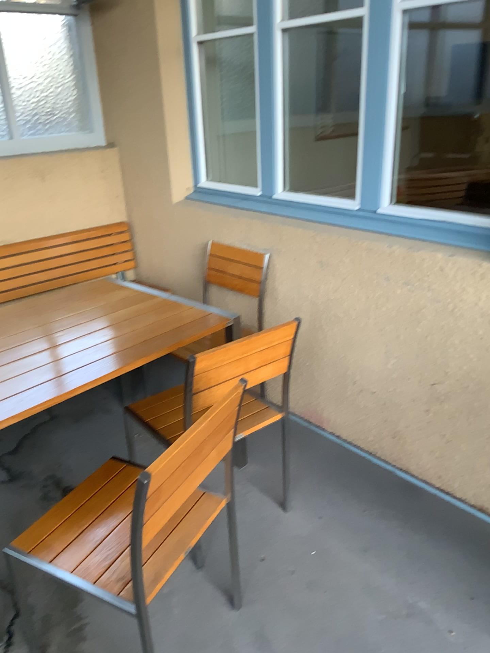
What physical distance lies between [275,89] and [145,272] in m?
1.50

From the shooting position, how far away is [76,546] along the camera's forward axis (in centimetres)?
143

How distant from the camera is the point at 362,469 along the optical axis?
2404 mm

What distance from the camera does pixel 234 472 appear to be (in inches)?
96.0

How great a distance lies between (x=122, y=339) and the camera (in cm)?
201

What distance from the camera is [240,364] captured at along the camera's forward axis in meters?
1.69

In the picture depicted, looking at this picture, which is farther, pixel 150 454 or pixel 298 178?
pixel 298 178

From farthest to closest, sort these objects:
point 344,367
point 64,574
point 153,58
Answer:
point 153,58, point 344,367, point 64,574

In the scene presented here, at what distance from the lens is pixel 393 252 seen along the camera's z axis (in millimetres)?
2092

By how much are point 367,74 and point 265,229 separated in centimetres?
82

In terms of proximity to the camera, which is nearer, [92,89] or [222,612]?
[222,612]

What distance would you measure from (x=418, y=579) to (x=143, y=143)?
2617 millimetres

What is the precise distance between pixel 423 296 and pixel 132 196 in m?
2.05

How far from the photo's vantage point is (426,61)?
15.4 ft

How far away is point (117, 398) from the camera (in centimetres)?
292

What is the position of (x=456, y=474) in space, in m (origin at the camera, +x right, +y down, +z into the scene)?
(0.85, 0.62, 2.15)

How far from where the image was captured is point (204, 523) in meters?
1.59

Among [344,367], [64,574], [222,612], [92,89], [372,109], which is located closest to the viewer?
[64,574]

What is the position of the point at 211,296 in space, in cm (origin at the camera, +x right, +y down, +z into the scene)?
(-18, -13, 296)

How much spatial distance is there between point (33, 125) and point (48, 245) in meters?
0.71

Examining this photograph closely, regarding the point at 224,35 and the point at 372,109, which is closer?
the point at 372,109

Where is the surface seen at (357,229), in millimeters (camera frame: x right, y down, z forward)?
(475, -376, 2264)

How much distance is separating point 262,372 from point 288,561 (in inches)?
28.1
